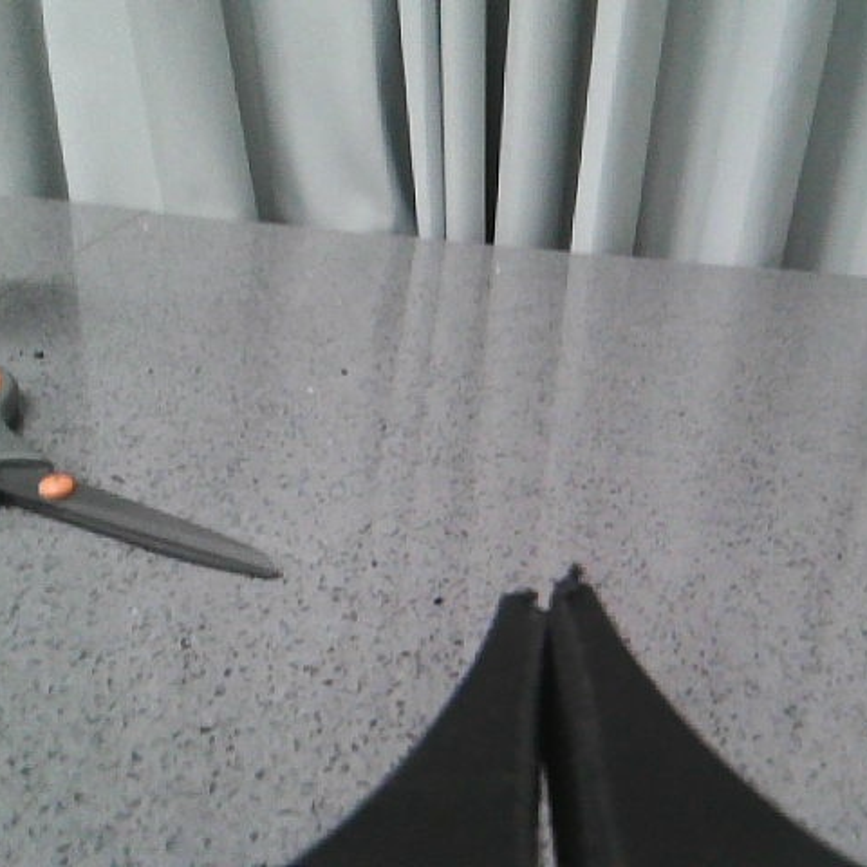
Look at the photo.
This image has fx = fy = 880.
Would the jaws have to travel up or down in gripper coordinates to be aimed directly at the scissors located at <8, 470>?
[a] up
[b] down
b
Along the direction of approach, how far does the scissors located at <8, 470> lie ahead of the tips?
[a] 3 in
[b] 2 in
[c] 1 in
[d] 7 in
d
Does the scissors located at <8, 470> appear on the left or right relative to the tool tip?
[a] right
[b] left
b
